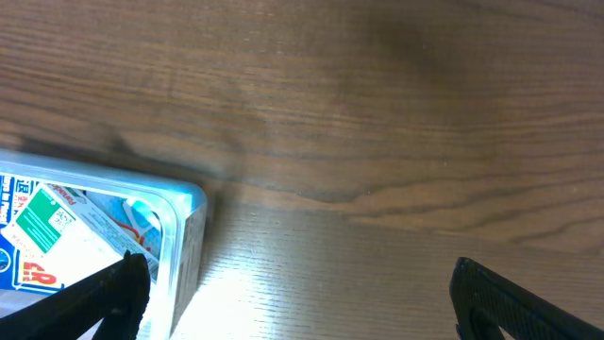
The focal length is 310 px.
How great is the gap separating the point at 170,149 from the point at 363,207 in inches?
6.92

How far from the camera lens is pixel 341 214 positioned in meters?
0.269

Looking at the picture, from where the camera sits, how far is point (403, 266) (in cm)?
27.2

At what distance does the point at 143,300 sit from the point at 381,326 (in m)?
0.243

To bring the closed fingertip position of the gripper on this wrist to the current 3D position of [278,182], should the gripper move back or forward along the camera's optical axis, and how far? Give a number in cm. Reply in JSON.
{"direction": "forward", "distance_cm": 17.2}

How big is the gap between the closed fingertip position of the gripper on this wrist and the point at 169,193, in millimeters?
166

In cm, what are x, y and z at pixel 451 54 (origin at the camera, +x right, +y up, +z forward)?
(12.9, 9.7, 25.7)

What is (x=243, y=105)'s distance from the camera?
0.860ft

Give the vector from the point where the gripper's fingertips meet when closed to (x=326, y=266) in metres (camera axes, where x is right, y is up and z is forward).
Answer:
(0.024, -0.052, 0.178)

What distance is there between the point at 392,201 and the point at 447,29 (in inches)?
6.01

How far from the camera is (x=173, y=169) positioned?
0.267 meters

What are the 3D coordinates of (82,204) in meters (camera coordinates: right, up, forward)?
(-0.156, -0.026, 0.219)

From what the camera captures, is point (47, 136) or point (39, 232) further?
point (47, 136)

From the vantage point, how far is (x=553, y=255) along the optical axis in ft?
0.884

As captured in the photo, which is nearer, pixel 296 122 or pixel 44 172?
pixel 44 172

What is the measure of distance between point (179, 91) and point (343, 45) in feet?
0.473

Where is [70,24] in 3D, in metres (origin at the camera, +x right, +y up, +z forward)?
(-0.195, 0.123, 0.258)

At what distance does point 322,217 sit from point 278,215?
38mm

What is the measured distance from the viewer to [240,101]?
26.2 centimetres

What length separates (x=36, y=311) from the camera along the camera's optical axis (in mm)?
60

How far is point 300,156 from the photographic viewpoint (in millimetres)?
265

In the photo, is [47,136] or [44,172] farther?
[47,136]

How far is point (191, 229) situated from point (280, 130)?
0.352 ft

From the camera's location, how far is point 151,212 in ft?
0.774

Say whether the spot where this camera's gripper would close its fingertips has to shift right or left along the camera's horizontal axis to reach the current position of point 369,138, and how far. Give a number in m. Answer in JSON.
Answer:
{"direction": "right", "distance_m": 0.061}
